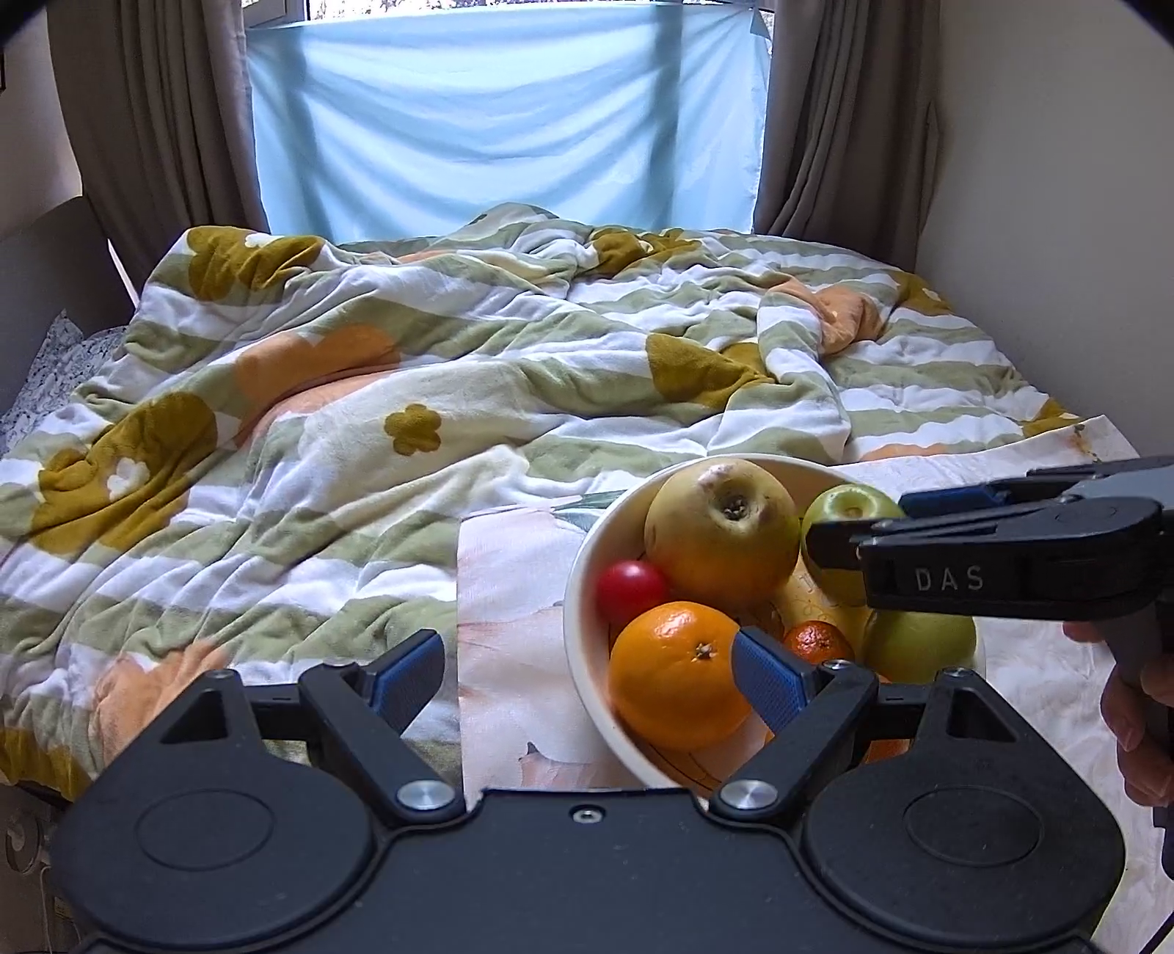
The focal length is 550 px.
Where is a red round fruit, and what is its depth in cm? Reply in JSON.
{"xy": [629, 588], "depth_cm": 23.0}
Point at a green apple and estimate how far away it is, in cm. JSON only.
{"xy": [907, 647], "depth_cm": 19.1}
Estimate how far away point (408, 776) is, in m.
0.07
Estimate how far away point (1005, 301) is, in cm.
89.5
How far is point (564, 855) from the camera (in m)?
0.05
